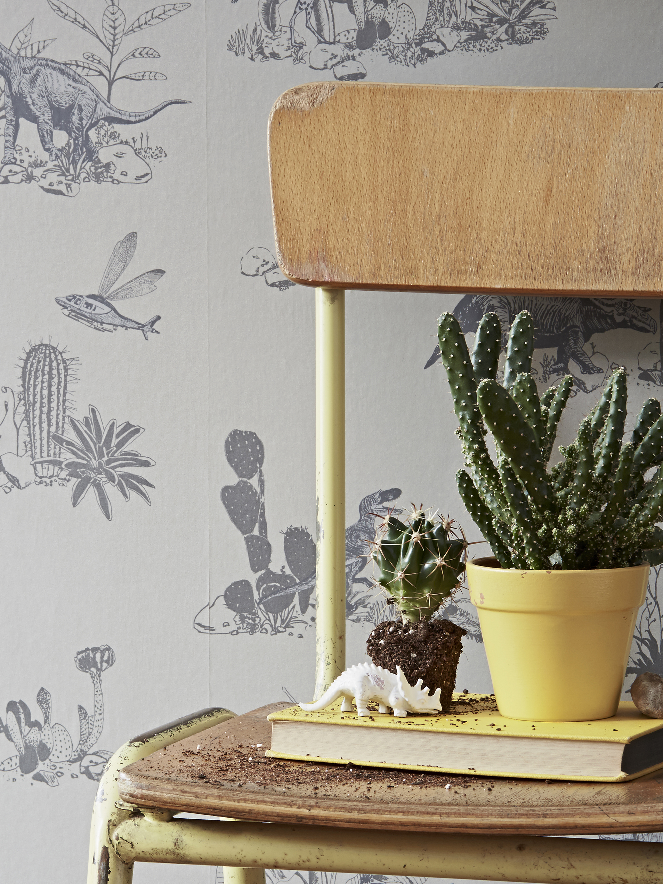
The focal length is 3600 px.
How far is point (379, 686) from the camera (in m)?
2.184
